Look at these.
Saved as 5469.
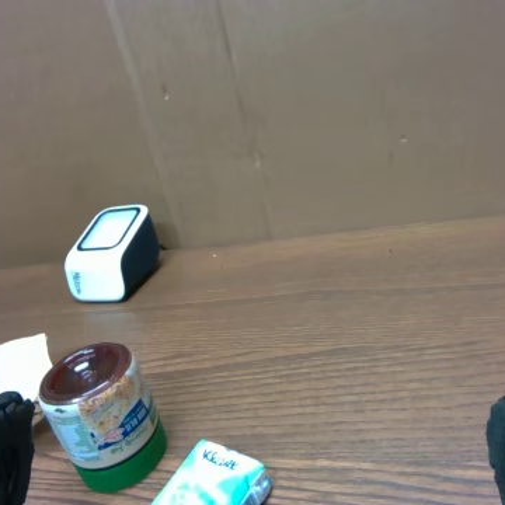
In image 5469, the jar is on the left.
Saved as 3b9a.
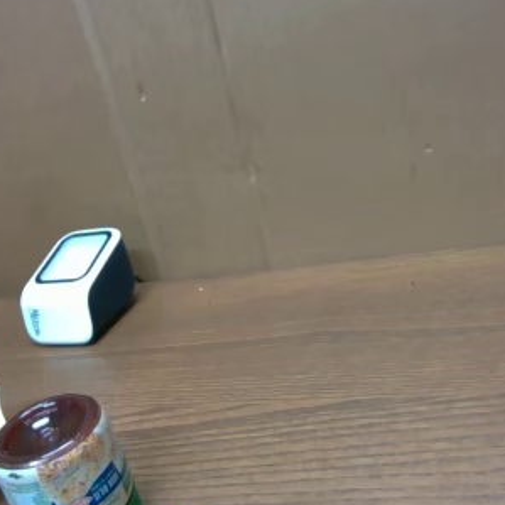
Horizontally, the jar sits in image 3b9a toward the left.
